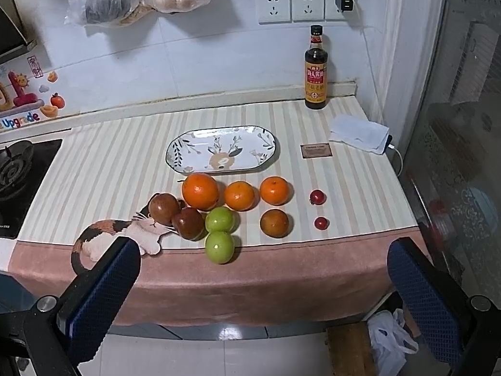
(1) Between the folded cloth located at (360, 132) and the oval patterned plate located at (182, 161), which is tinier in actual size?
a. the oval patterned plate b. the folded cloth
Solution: b
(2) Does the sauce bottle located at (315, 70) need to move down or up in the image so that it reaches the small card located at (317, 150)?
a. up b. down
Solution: b
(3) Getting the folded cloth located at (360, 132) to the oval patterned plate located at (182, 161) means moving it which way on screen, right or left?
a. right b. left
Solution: b
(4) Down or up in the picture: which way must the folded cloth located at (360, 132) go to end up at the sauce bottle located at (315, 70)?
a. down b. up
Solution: b
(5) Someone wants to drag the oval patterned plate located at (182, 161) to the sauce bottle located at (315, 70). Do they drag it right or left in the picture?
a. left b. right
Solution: b
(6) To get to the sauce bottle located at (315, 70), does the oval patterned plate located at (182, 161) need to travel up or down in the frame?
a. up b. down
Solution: a
